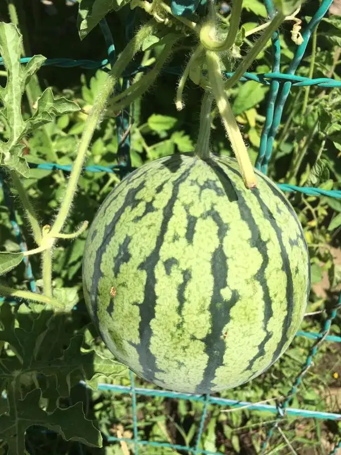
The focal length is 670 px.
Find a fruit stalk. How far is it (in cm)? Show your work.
Position in the image: (229, 120)
Edge pixels: (207, 50), (252, 187)
Apparent span = sqrt((252 - 207)**2 + (187 - 50)**2) = 144 px
Real span ~ 8.9 cm
Depth = focal length * real span / apparent span = 670 * 8.9 / 144 = 41.4 cm
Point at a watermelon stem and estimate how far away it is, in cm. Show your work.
Position in the image: (85, 144)
Edge pixels: (44, 292), (151, 19)
Apparent span = sqrt((151 - 44)**2 + (292 - 19)**2) = 293 px
Real span ~ 20.8 cm
Depth = focal length * real span / apparent span = 670 * 20.8 / 293 = 47.6 cm
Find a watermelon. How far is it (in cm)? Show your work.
Position in the image: (196, 273)
Edge pixels: (164, 158), (227, 387)
Apparent span = sqrt((227 - 164)**2 + (387 - 158)**2) = 238 px
Real span ~ 16.0 cm
Depth = focal length * real span / apparent span = 670 * 16.0 / 238 = 45.0 cm
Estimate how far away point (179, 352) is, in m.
0.456
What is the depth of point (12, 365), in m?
0.565
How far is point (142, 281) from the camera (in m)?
0.448
